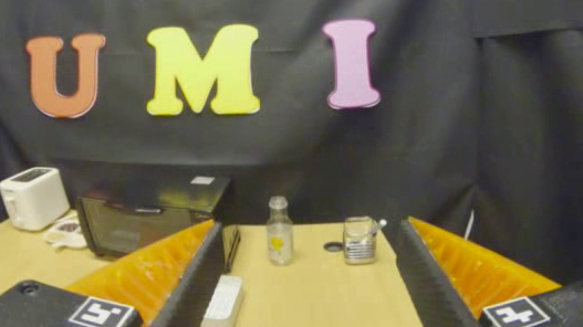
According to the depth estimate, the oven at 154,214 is 68.6 centimeters from the camera.
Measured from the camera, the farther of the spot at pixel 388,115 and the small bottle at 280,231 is the spot at pixel 388,115.
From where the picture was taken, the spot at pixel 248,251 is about 86.3 centimeters away.
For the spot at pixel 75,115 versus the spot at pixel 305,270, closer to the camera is the spot at pixel 305,270.
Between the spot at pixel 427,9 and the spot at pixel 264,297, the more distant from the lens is the spot at pixel 427,9.
